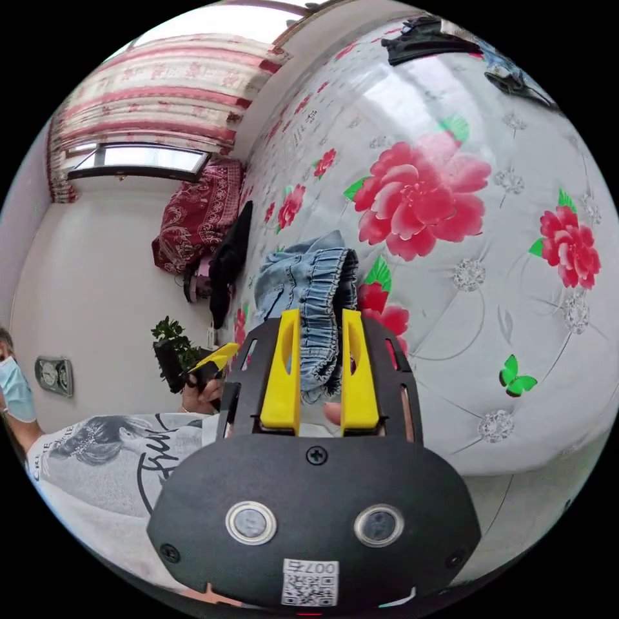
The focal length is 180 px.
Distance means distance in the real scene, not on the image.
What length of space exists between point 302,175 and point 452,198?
1.531 feet

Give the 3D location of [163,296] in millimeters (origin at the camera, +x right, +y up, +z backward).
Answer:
(-1309, 171, -1294)

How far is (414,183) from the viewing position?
186 mm

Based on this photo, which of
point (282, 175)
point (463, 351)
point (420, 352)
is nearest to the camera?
point (463, 351)

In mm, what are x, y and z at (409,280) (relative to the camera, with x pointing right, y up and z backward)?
(121, 44, -201)

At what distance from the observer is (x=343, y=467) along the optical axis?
41 millimetres

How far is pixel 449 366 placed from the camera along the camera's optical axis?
15.4 centimetres

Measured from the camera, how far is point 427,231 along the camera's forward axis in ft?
0.585

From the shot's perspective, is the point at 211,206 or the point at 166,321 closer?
the point at 166,321

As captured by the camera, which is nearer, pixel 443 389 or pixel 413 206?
pixel 443 389

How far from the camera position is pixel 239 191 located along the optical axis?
133.5 cm

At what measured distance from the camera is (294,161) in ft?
1.703

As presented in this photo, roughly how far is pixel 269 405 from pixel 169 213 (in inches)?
69.09

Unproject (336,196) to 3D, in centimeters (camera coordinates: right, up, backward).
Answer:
(5.4, 24.4, -32.3)

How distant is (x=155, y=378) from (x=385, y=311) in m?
1.721

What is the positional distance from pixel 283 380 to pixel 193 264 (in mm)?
1535

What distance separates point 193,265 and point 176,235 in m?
0.281

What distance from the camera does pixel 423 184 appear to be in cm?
17.5

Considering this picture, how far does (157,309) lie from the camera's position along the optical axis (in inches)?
48.97

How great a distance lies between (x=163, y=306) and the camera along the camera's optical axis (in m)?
1.282

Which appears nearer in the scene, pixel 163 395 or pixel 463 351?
pixel 463 351

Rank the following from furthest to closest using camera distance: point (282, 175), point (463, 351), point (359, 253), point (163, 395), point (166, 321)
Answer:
point (163, 395) → point (166, 321) → point (282, 175) → point (359, 253) → point (463, 351)

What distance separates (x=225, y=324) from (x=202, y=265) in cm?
49.1
